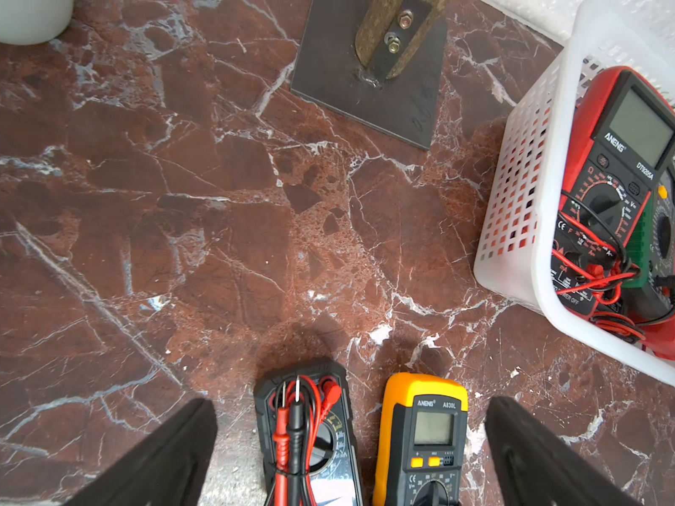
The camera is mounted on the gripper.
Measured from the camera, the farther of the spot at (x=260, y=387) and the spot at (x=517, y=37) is the spot at (x=517, y=37).
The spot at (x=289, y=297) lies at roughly 23 centimeters from the camera.
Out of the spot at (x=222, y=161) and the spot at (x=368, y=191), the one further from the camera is the spot at (x=368, y=191).
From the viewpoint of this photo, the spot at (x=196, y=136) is 22 centimeters away.
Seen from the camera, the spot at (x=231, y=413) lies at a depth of 21 centimeters.
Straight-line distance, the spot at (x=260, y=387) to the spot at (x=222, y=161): 16 centimeters.
